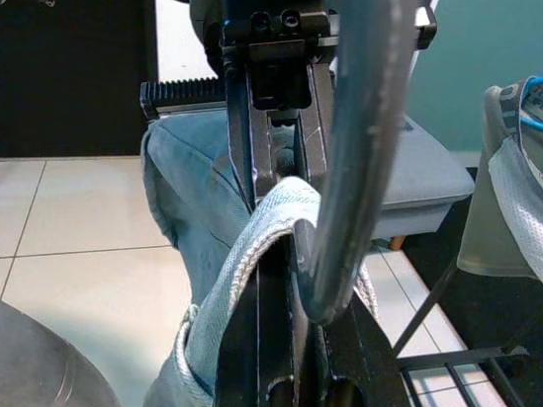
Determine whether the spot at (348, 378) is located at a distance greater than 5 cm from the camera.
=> yes
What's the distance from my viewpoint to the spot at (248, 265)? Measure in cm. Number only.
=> 8.2
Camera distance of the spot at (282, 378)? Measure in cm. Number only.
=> 6.4
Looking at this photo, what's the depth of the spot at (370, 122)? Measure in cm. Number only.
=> 6.0
